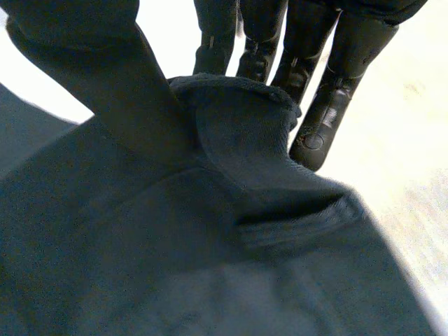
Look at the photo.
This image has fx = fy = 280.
depth of the spot at pixel <396, 51>:
761 millimeters.
further back: the spot at pixel <361, 185> or the spot at pixel <431, 186>:
The spot at pixel <361, 185>.
Euclidean the spot at pixel <361, 185>–the spot at pixel <412, 122>:
194 millimeters.
farther of the spot at pixel <404, 261> and the spot at pixel <352, 178>:
The spot at pixel <352, 178>.
estimated depth of the spot at pixel <412, 122>:
667 millimeters.
Distance (the spot at pixel <352, 178>, the spot at pixel <431, 186>):
168 millimeters.
